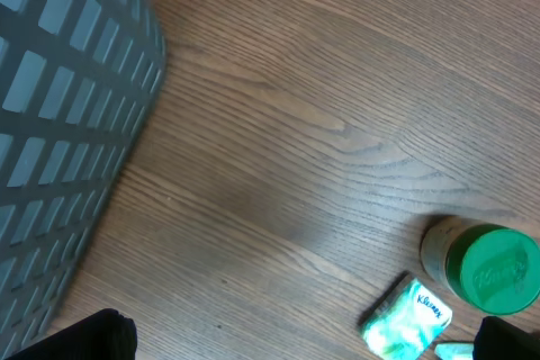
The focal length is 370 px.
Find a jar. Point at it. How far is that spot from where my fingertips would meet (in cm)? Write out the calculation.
Where the fingertips would meet: pixel (296, 332), depth ≈ 9.5 cm
Jar: pixel (483, 259), depth ≈ 26.5 cm
Forward = object depth − fingertip depth = 26.5 − 9.5 = 17.0 cm
Right of the fingertips ≈ 13.4 cm
Down from the fingertips ≈ 0.7 cm
Distance = √(forward² + right² + down²) = √(17.0² + 13.4² + 0.7²) = 21.7 cm
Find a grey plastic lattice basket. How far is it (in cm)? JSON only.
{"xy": [53, 62], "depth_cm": 16.2}
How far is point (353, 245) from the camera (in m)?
0.347
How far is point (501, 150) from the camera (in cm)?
34.4
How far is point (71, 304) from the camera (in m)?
0.346
